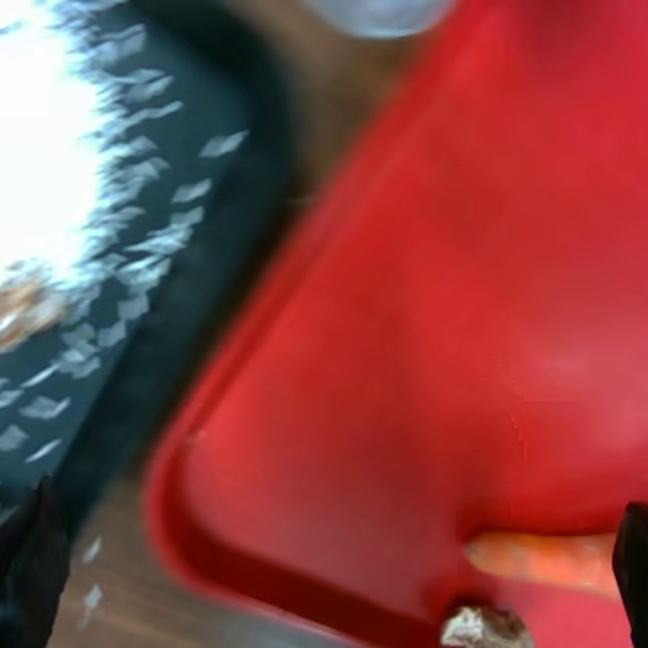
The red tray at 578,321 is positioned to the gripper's right.
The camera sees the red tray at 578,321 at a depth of twenty-five centimetres.
